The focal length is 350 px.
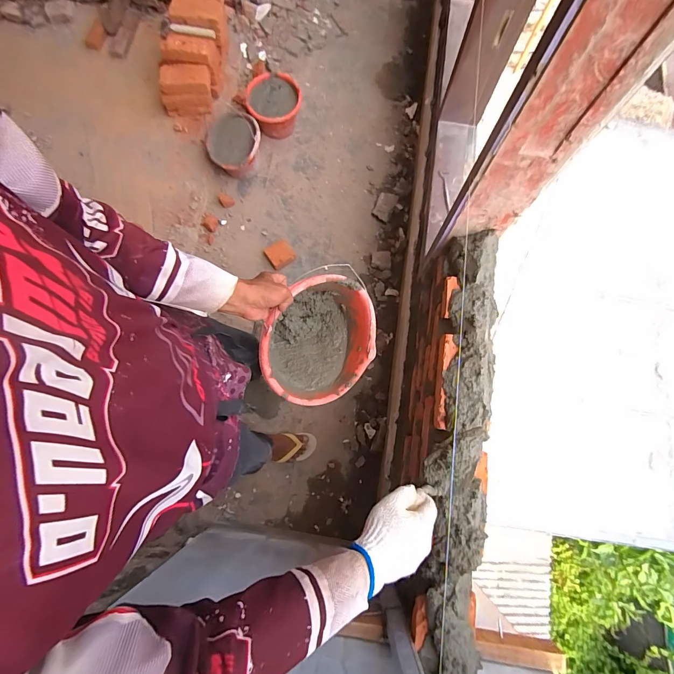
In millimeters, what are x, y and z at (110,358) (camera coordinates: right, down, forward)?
(-174, 16, 269)

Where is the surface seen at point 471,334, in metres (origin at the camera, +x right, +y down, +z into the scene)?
(0.271, -0.005, 0.705)

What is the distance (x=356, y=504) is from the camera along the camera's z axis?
51.76 inches

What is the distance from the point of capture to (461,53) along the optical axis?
3.303 feet

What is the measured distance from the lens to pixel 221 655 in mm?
320

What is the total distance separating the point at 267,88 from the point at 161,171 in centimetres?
63.2

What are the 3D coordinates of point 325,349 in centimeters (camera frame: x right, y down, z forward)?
(-2.6, 2.8, 77.8)

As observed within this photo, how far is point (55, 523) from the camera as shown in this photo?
197 mm

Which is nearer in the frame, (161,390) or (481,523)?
(161,390)

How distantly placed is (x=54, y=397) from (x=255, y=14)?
247.3 cm

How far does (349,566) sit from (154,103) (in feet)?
7.191

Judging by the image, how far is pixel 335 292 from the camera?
0.740 meters

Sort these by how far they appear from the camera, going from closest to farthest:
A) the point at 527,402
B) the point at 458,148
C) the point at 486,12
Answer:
the point at 486,12 < the point at 458,148 < the point at 527,402

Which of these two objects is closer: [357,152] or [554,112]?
[554,112]

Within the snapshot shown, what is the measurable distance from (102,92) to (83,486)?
228.9cm

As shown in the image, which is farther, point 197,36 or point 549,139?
point 197,36

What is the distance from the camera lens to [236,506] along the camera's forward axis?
132.0 centimetres

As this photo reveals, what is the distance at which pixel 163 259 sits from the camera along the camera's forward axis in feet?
1.486

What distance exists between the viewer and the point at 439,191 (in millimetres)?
1123

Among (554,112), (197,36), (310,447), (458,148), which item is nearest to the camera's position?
(554,112)

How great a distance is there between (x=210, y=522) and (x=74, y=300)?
126.3cm

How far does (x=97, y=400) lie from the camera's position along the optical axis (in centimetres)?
23.9

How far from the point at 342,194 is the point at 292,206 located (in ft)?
0.818
